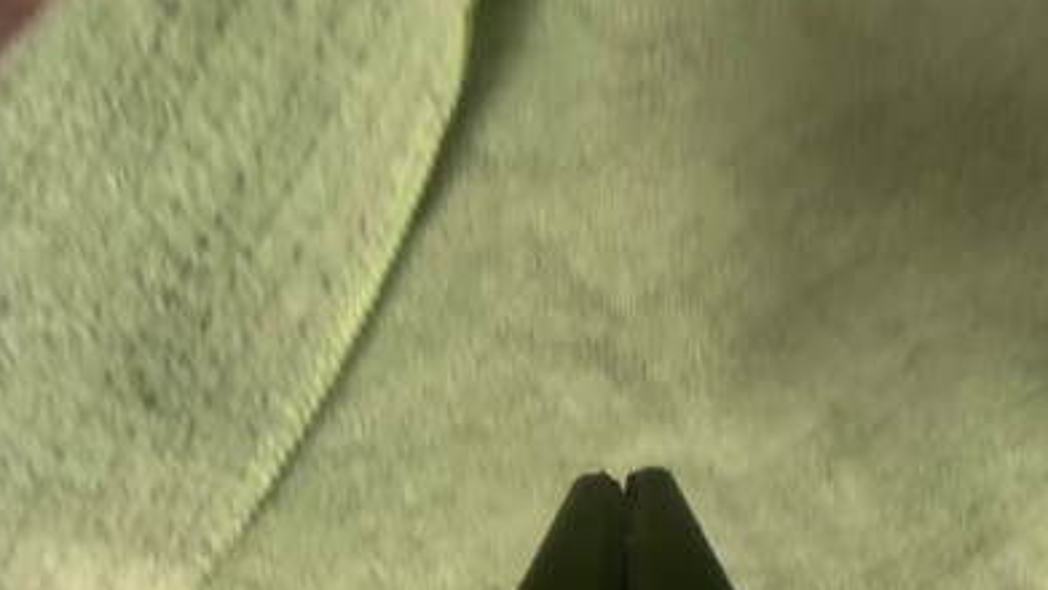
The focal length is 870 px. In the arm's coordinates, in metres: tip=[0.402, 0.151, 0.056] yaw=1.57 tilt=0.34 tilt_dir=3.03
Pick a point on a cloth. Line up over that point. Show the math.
Cloth: pixel (800, 122)
Spot straight below the gripper: (597, 373)
Error right in the image ≈ 0.036 m
Error up in the image ≈ 0.046 m
Image right, in the arm's axes = (cos(yaw), sin(yaw)) = (cos(1.57), sin(1.57)) = (0.001, 1.000)
Image up, in the arm's axes = (-sin(yaw), cos(yaw)) = (-1.000, 0.001)
Move = error right · image right + error up · image up = 0.036 · (0.001, 1.000) + 0.046 · (-1.000, 0.001) = (-0.046, 0.036) m
New position = tip + move = (0.402, 0.151) + (-0.046, 0.036) = (0.356, 0.187) m
Length of the move = √((-0.046)² + 0.036²) = 0.058 m
Lined up to begin with (within 0.02 m)? 0.058 ≥ 0.02, so no
